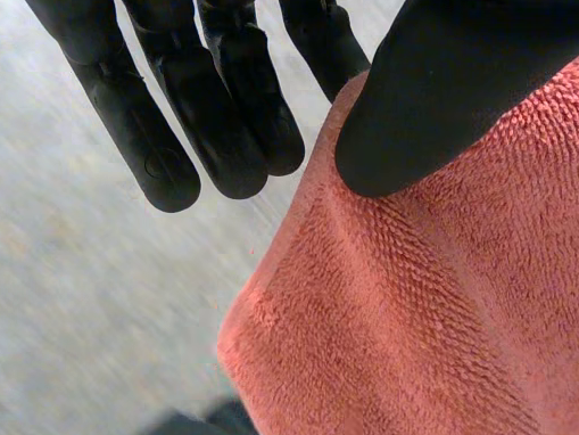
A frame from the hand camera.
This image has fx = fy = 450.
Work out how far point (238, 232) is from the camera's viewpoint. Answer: 27.8 in.
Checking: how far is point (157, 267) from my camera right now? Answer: 26.1 in.
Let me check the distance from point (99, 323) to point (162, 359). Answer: 4.0 in.
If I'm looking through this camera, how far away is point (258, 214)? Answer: 28.3 in.
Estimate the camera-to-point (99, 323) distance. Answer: 24.9 in.
